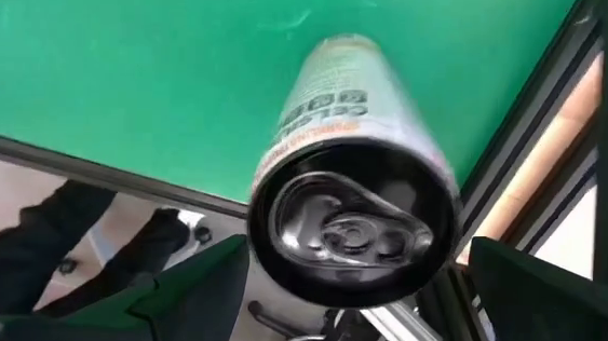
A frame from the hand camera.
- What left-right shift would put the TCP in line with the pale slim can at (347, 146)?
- 0.006 metres to the left.
